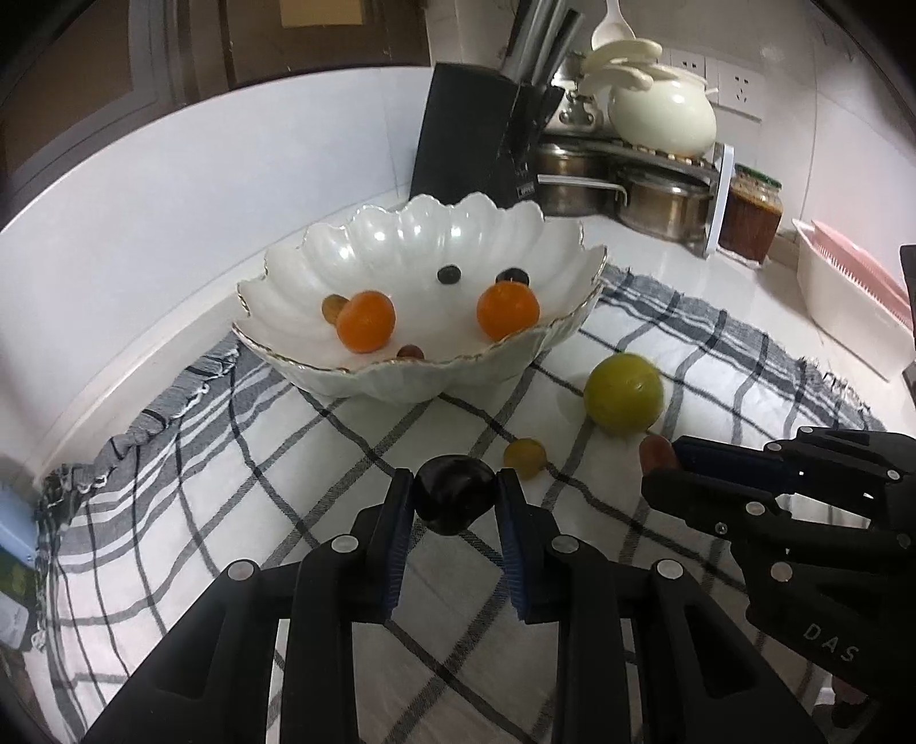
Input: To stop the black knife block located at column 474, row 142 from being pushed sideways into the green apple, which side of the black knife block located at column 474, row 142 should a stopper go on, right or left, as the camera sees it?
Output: right
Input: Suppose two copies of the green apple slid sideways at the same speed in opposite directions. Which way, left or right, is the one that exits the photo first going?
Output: right
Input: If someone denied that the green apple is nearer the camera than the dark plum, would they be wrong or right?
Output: right
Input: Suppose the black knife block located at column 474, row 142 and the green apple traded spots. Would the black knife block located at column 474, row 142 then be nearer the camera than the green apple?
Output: yes
